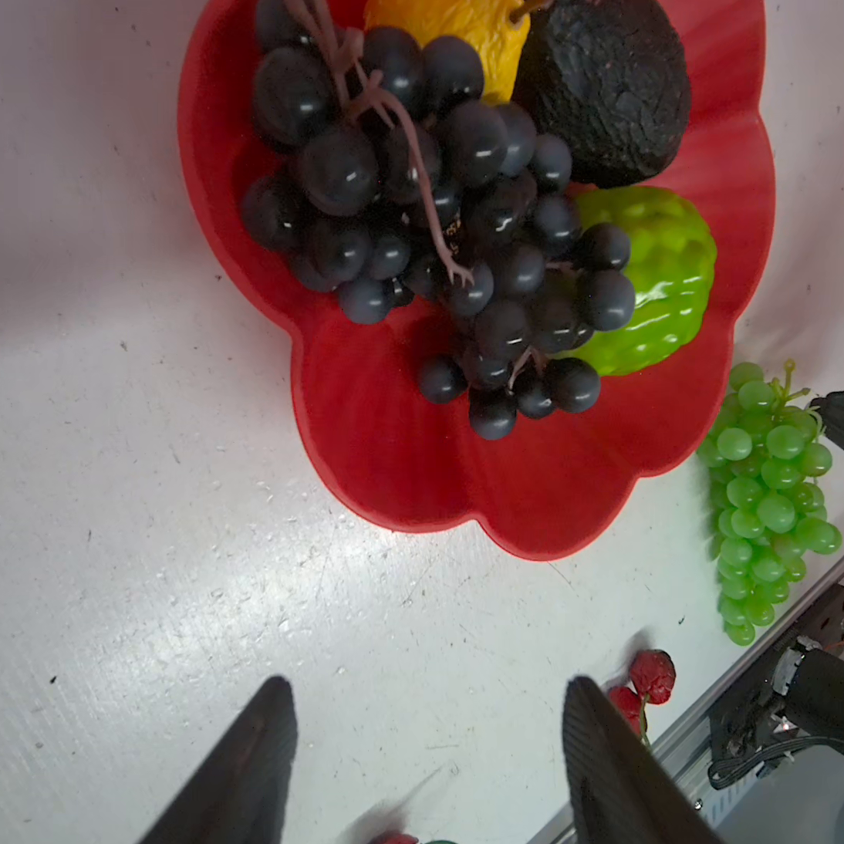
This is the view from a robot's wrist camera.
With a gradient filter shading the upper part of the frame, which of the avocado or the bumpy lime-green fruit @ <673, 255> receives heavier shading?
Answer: the avocado
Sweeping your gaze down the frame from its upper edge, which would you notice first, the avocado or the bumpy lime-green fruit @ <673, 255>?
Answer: the avocado
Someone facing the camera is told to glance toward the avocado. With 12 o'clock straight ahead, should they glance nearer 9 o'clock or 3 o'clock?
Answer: 9 o'clock
